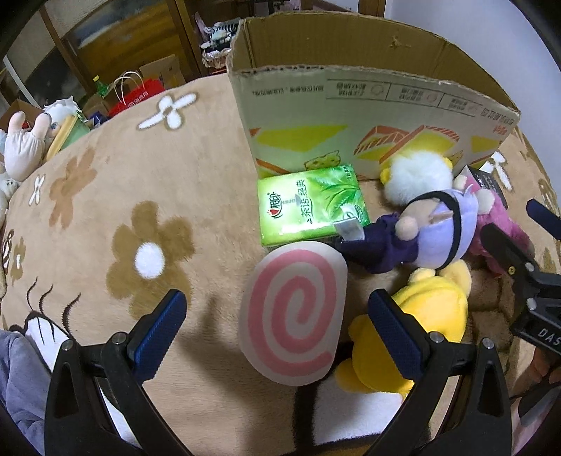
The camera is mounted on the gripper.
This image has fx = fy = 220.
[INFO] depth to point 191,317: 14.7 cm
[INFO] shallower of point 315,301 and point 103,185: Point 315,301
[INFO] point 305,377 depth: 8.4 cm
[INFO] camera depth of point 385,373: 9.1 cm
